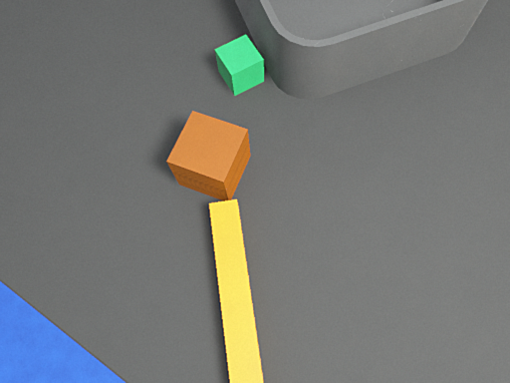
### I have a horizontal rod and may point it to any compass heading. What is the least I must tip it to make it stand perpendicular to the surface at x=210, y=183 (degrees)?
around 0°

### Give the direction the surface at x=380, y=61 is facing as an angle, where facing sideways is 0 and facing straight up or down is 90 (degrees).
around 0°

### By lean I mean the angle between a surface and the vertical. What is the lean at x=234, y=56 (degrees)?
around 90°

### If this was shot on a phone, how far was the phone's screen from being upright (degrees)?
around 69°

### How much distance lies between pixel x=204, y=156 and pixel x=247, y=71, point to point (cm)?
around 11 centimeters

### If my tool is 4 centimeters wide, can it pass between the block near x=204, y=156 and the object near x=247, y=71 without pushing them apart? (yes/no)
yes

